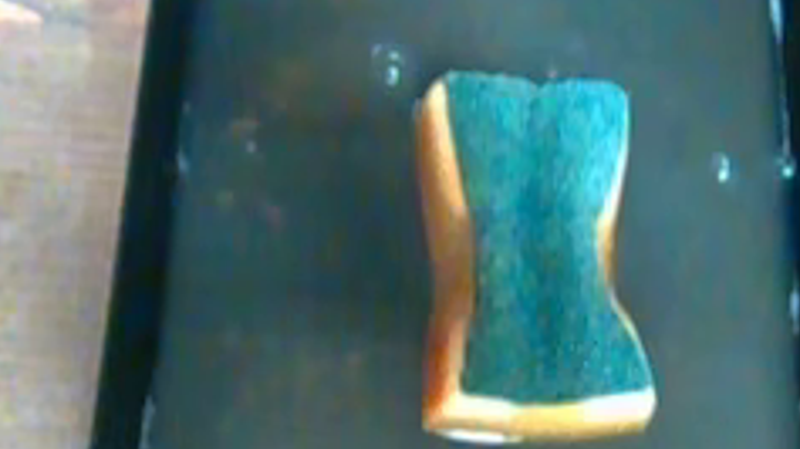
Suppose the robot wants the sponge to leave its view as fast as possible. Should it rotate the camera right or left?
left
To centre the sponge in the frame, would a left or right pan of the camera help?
right
